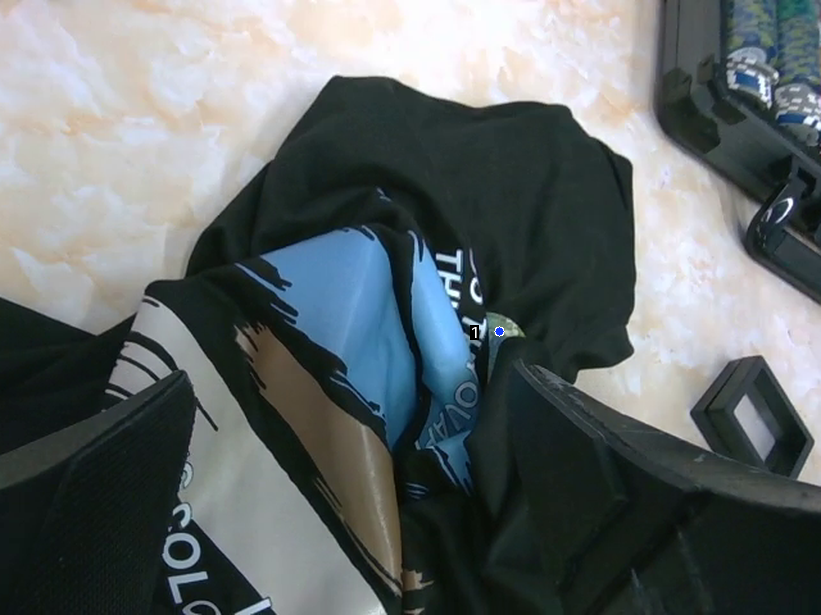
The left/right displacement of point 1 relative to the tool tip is 63 mm to the right.
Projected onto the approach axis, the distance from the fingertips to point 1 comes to 70 mm.
